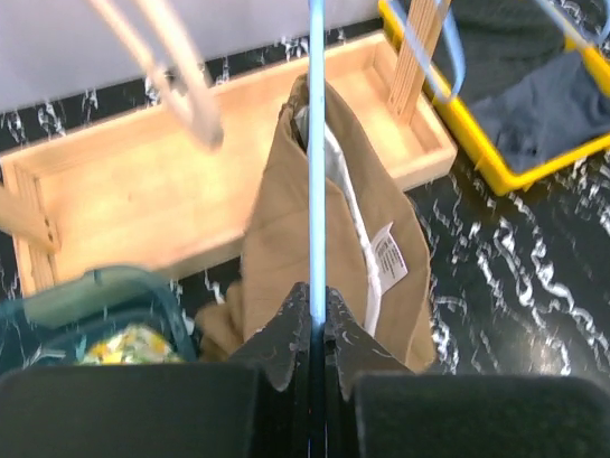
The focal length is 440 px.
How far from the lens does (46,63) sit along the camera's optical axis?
0.642m

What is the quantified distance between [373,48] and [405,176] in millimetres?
226

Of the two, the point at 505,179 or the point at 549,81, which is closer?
the point at 505,179

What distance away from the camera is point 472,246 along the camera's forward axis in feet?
1.890

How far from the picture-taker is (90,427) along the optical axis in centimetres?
3.1

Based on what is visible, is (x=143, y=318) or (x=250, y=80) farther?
(x=250, y=80)

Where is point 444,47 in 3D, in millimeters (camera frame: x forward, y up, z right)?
(656, 276, 213)

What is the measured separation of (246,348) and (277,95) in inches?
24.79

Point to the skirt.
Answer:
(285, 230)

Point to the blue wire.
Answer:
(316, 136)

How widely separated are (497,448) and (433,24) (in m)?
0.519

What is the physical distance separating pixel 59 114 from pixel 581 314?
2.621ft

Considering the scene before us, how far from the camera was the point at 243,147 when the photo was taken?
0.645 meters

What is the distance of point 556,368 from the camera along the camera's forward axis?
0.510m

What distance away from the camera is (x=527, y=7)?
2.179ft

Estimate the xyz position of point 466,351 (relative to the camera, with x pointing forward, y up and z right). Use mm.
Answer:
(523, -150, 199)

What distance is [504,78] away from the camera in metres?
0.641

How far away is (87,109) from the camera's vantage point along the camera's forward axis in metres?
0.693

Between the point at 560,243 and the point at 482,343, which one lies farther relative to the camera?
the point at 560,243
